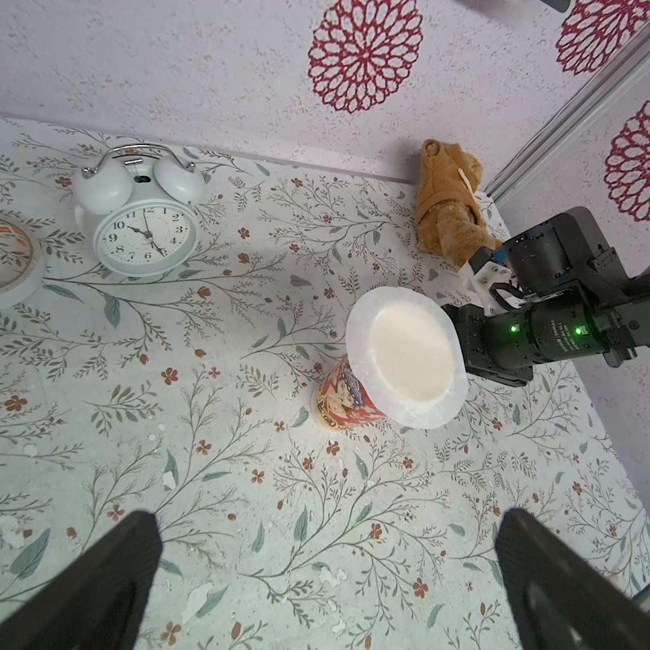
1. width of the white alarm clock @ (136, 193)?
11.5 centimeters
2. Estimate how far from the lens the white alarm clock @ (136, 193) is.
32.5 centimeters
